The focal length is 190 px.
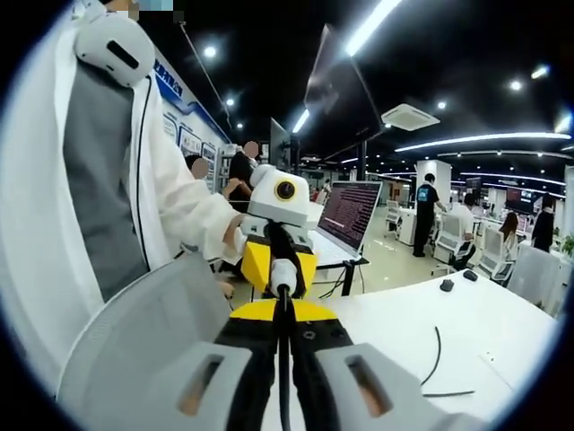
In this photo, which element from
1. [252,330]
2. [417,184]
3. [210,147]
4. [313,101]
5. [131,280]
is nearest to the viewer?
[252,330]

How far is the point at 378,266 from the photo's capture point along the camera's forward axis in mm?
2635

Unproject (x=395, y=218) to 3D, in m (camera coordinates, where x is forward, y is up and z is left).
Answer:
(4.036, -0.055, -2.618)

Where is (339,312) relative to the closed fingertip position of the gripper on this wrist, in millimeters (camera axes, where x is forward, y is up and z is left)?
(370, -225, -151)

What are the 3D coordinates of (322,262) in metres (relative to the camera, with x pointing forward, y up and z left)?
(0.529, -0.134, -0.101)

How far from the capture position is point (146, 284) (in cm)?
20.2

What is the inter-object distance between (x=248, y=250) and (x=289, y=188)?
0.11m

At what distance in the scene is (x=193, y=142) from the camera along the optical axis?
2374 millimetres

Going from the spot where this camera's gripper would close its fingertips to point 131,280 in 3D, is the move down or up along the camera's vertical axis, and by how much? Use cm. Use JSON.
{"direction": "down", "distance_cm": 3.0}

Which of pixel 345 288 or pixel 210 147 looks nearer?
pixel 345 288

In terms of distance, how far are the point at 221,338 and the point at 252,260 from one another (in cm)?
8.1

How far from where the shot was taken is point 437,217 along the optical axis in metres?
2.81

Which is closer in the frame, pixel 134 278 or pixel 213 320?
pixel 134 278

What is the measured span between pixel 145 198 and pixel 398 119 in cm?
376.0

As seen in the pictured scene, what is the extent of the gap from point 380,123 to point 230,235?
0.41 m

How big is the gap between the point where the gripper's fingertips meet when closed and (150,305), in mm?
216

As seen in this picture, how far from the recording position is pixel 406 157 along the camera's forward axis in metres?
4.94

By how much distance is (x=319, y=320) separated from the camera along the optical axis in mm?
83

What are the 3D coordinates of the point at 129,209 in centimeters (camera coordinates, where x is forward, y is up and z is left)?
(22.0, 1.0, 24.7)

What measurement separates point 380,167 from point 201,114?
520.5cm

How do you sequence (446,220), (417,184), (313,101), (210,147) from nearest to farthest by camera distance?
(313,101), (446,220), (210,147), (417,184)

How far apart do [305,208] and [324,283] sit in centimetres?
197.8

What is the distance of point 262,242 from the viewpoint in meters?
0.17

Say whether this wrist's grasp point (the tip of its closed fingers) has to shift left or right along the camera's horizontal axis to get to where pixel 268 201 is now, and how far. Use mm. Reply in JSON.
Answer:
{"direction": "left", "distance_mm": 27}

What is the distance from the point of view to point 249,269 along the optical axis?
144 millimetres

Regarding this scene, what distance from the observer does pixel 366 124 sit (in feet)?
1.37
